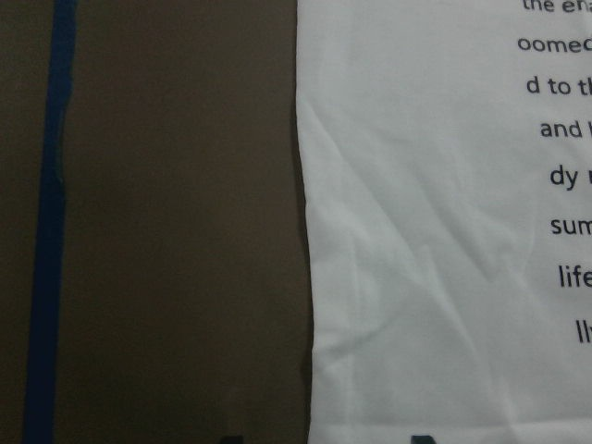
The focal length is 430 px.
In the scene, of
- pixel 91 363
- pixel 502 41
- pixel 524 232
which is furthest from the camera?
pixel 502 41

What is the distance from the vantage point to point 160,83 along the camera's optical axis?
185mm

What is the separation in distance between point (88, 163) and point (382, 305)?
0.13 m

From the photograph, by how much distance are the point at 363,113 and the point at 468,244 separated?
72 millimetres

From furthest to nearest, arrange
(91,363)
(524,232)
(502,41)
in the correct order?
(502,41) > (524,232) > (91,363)

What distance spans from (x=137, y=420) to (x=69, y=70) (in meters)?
0.14

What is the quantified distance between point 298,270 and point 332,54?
0.10 metres

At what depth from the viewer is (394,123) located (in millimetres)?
189

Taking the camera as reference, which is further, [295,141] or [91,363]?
[295,141]

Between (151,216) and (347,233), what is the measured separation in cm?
7.9

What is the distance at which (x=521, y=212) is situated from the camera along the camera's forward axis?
0.602ft

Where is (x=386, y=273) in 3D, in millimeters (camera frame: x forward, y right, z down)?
(173, 36, 20)

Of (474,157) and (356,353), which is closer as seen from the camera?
(356,353)

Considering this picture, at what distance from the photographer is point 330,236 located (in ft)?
0.57

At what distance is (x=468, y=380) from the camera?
16.6cm

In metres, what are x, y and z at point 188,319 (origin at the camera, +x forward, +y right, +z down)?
(0.163, -0.041, 0.036)

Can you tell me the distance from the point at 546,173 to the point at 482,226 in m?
0.04

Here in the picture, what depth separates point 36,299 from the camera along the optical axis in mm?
160

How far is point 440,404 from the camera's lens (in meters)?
0.16

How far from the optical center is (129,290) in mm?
164

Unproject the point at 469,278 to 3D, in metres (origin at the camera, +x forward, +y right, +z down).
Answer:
(0.175, 0.070, 0.022)

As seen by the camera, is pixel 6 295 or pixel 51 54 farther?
pixel 51 54

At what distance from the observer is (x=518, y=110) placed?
0.640 ft
